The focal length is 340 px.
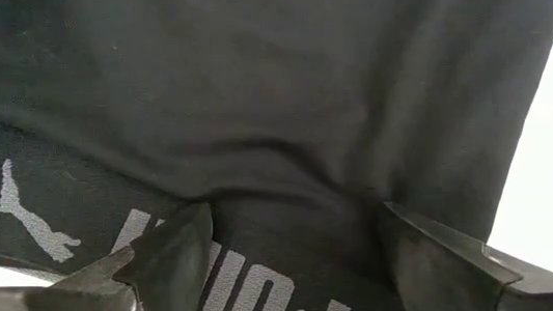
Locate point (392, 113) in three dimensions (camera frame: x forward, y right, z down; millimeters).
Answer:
(114, 38, -14)

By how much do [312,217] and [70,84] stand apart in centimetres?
9.2

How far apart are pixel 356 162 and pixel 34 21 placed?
11.9 centimetres

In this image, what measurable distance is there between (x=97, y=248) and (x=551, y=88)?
0.16m

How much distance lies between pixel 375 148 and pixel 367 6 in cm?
4.9

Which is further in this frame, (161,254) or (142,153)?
(142,153)

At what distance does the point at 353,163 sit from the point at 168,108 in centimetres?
6.3

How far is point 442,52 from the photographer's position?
116 millimetres

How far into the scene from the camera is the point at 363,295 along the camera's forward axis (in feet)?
0.35

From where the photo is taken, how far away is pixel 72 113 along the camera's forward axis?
4.26 inches

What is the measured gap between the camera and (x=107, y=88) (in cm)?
11.0

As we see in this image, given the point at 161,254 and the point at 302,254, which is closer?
the point at 161,254

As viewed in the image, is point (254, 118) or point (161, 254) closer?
point (161, 254)

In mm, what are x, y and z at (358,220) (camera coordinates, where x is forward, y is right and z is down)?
(111, 27, 21)

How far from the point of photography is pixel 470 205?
11.4cm

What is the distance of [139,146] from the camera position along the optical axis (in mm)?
108

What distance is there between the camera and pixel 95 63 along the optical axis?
4.36 inches

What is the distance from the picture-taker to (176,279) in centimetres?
7.6

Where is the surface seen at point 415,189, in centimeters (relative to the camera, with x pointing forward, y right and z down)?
(11.3, 4.6, 1.1)

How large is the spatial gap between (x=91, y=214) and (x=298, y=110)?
0.07 meters

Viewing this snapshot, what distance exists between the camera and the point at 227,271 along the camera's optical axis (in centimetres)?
10.6
